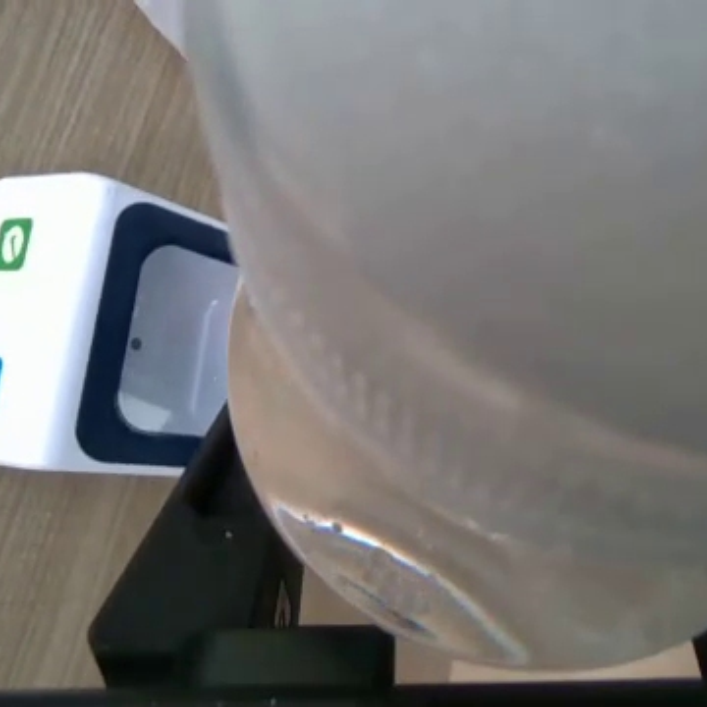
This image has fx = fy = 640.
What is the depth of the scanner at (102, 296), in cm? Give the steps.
True span ≈ 8.7 cm
Endpoints: (68, 469), (125, 184)
Apparent span = √((125 - 68)² + (469 - 184)²) = 291 px
Depth = focal length × true span / apparent span = 640 × 8.7 / 291 = 19.1 cm
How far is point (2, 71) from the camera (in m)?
0.212
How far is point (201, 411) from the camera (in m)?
0.218
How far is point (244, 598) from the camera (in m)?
0.073
